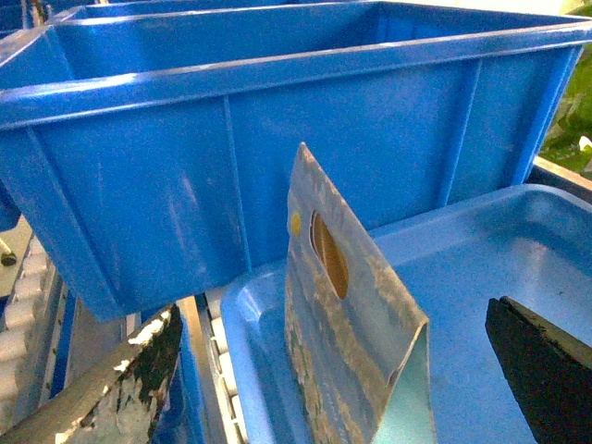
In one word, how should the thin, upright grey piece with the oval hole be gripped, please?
Gently
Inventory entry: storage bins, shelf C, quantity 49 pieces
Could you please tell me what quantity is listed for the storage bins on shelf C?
49 pieces
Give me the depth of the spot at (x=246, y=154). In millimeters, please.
247 mm
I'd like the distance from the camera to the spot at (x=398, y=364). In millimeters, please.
107 mm
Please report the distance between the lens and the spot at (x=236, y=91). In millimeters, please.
214 mm
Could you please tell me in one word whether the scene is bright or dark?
Bright
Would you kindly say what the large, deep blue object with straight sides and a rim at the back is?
It appears to be a blue plastic bin.
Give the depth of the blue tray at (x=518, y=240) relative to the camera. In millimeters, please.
354 mm
